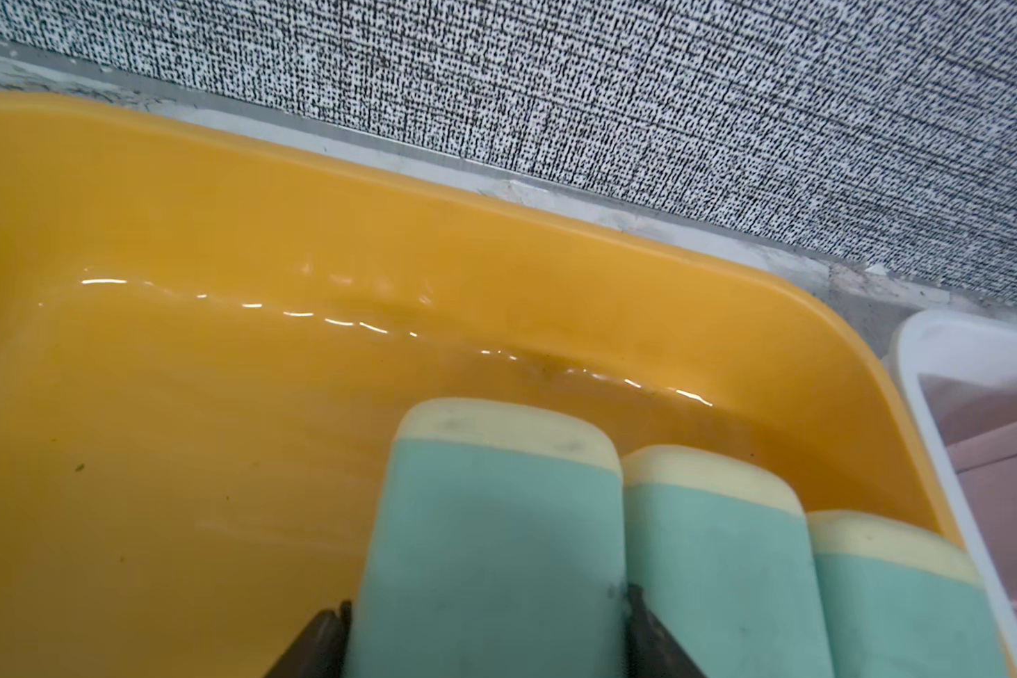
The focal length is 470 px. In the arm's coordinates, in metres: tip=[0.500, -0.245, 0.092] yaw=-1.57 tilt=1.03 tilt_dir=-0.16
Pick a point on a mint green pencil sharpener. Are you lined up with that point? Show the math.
Mint green pencil sharpener: at (487, 562)
Spot straight below the gripper: (476, 630)
Offset right in the image ≈ -0.002 m
Offset up in the image ≈ 0.009 m
Image right, in the arm's axes = (cos(yaw), sin(yaw)) = (cos(-1.57), sin(-1.57)) = (0.001, -1.000)
Image up, in the arm's axes = (-sin(yaw), cos(yaw)) = (1.000, 0.001)
Move = offset right * image right + offset up * image up = -0.002 * (0.001, -1.000) + 0.009 * (1.000, 0.001) = (0.009, 0.002) m
New position = tip + move = (0.500, -0.245) + (0.009, 0.002) = (0.509, -0.243) m
Distance to move = sqrt(0.009^2 + 0.002^2) = 0.009 m
Lined up (within 0.02 m)? 0.009 < 0.02, so yes
